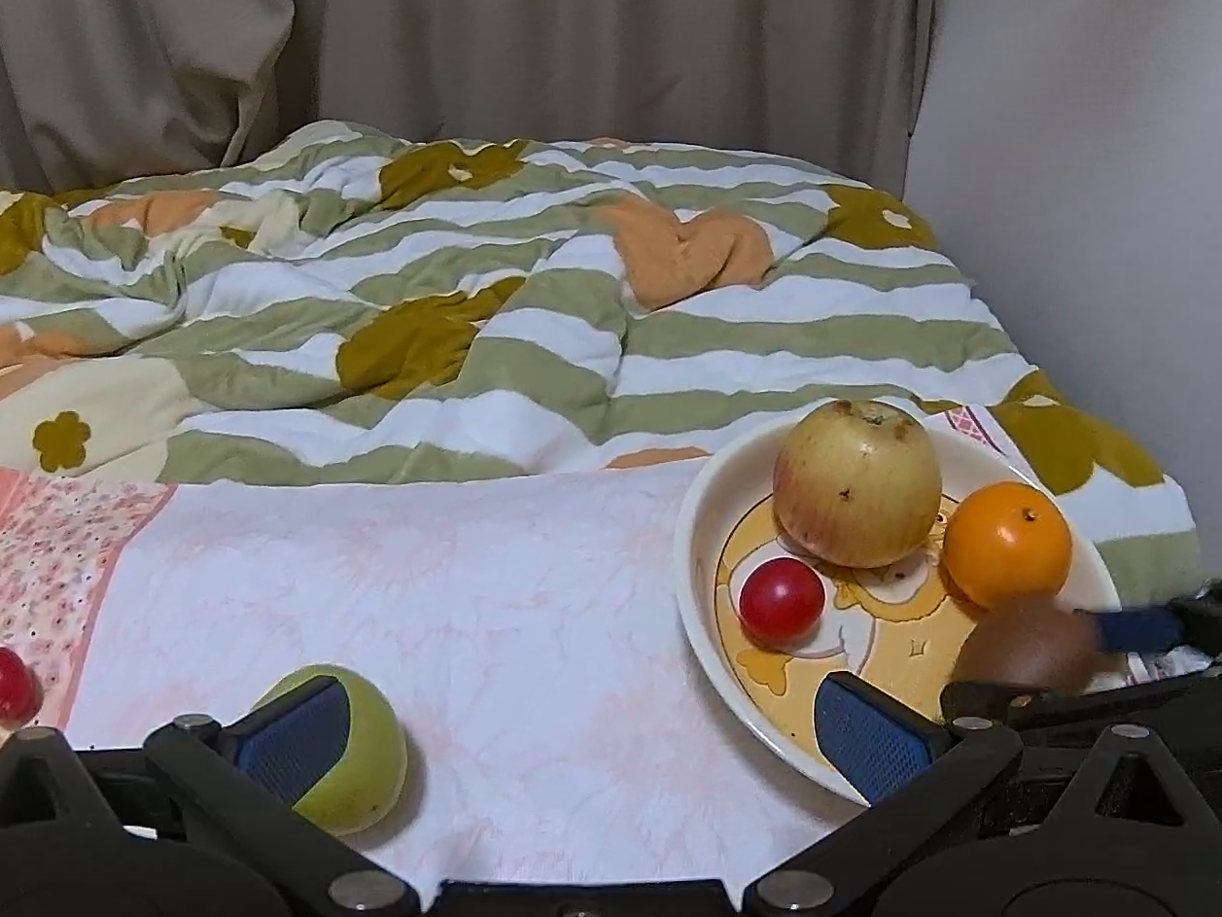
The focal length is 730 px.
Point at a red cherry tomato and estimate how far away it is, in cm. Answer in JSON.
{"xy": [784, 591], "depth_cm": 26.3}
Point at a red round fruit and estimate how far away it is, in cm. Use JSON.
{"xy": [6, 687], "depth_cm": 22.8}
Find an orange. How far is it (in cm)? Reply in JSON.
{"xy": [1005, 538], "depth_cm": 25.9}
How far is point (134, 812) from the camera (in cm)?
8.4
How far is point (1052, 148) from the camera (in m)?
0.76
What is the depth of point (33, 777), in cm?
7.5
